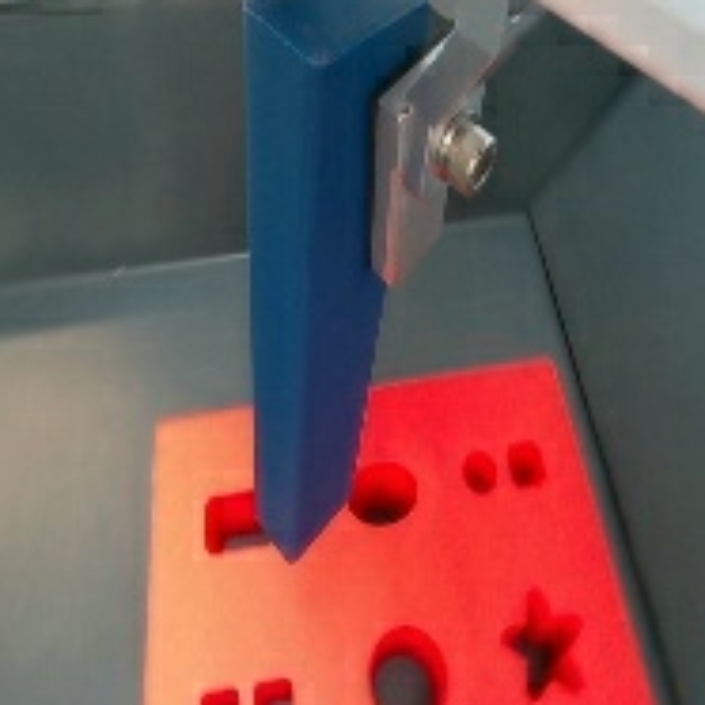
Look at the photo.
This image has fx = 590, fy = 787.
Operator: Estimate the distance between the camera and point (566, 252).
Robot: 42.2 centimetres
Operator: Identify whichever of point (672, 104) and point (521, 502) lies farther from the camera.
Robot: point (672, 104)
Operator: Okay, point (39, 384) versus point (384, 430): which one's closer to the camera?
Robot: point (384, 430)
Operator: What's the range from the camera to point (233, 17)?
Robot: 35.3 centimetres
